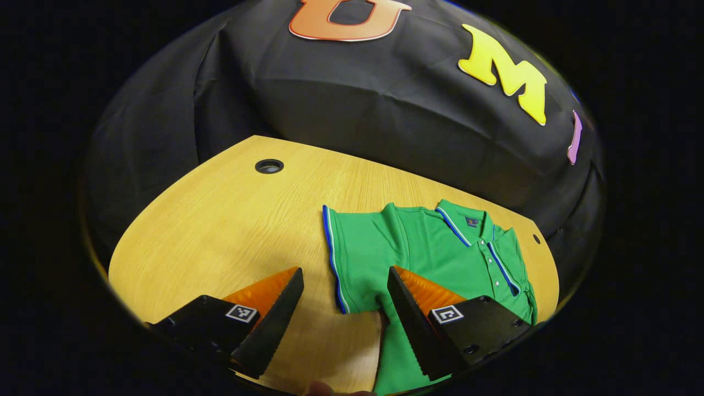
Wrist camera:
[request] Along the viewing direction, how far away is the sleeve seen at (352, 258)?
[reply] 17.4 centimetres from the camera.
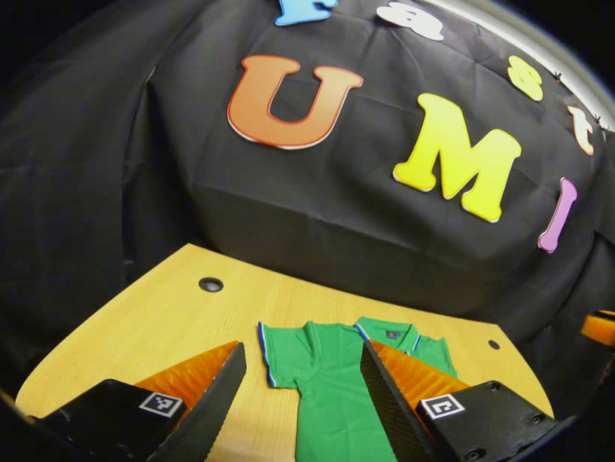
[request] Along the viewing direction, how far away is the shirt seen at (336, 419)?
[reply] 22.3 centimetres from the camera.
